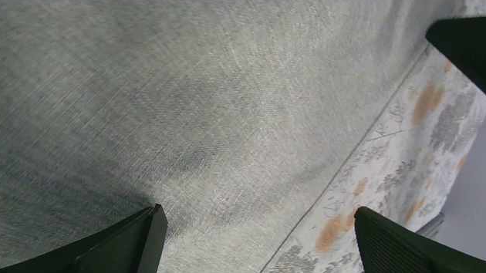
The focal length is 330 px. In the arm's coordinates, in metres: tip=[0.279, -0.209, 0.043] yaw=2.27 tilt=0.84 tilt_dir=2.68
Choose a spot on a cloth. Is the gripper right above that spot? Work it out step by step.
Cloth: at (188, 95)
Where the gripper would land: (210, 180)
Gap right in the image: about -0.007 m
Gap up in the image: about 0.048 m
Image right, in the arm's axes = (cos(yaw), sin(yaw)) = (cos(2.27), sin(2.27)) = (-0.644, 0.765)
Image up, in the arm's axes = (-sin(yaw), cos(yaw)) = (-0.765, -0.644)
Move = gap right * image right + gap up * image up = -0.007 * (-0.644, 0.765) + 0.048 * (-0.765, -0.644) = (-0.032, -0.036) m
Target = tip + move = (0.279, -0.209) + (-0.032, -0.036) = (0.247, -0.245) m
Length of the move = sqrt((-0.032)^2 + (-0.036)^2) = 0.048 m
Lined up (within 0.02 m)? 0.048 >= 0.02, so no
